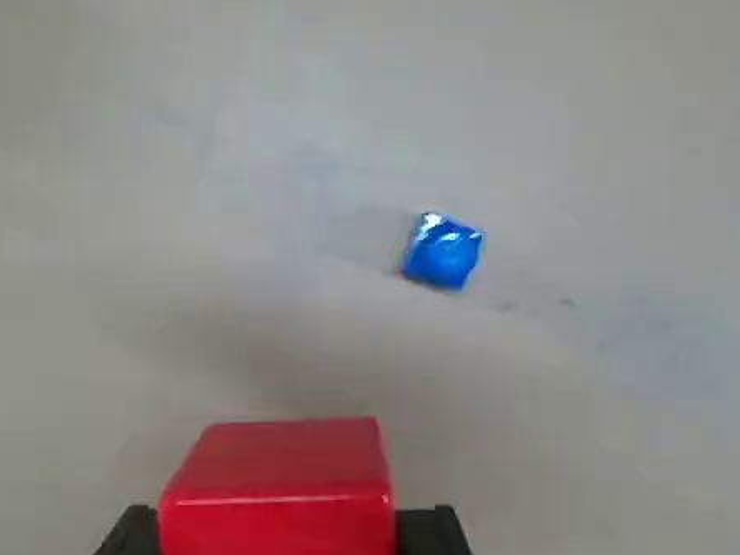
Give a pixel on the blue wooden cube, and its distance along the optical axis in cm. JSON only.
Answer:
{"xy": [444, 250], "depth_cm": 30.8}

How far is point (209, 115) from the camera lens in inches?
13.44

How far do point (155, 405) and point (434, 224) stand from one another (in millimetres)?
181

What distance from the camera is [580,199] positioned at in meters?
0.35

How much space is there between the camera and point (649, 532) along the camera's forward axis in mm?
366

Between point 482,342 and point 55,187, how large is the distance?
24.5cm

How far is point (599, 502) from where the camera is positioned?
364mm

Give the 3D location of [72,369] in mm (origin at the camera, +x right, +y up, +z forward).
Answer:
(-165, -51, 345)

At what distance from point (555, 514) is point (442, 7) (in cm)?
28.3

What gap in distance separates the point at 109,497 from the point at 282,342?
0.440 ft

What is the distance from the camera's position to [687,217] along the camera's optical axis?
0.36m

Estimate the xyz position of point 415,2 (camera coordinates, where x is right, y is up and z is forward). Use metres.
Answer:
(0.023, 0.141, 0.344)

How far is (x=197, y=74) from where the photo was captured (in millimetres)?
340

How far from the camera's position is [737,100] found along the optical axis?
35.5 cm

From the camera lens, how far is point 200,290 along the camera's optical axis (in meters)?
0.35
